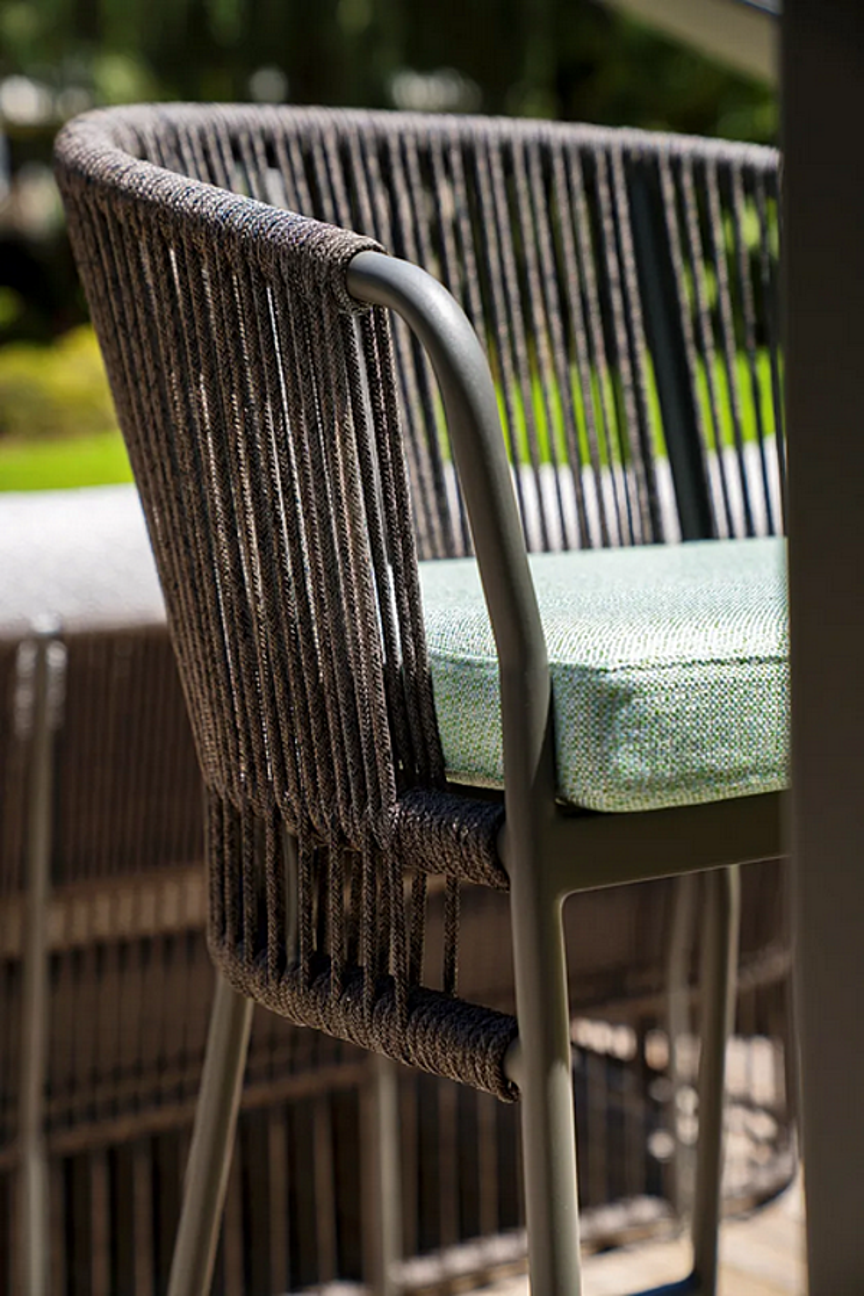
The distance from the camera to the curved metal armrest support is 1.27 m.
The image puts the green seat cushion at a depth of 1.28 m.
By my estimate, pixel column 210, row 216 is 1.39 m from the camera.
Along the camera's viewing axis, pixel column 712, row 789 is 1.31 m out.
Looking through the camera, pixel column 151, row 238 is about 1.46 m away.
